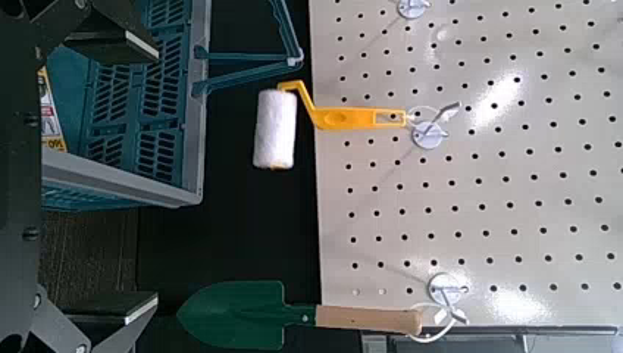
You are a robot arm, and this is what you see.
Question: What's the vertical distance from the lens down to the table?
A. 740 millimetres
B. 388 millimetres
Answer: B

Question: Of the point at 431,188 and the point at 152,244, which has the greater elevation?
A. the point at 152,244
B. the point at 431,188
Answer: B

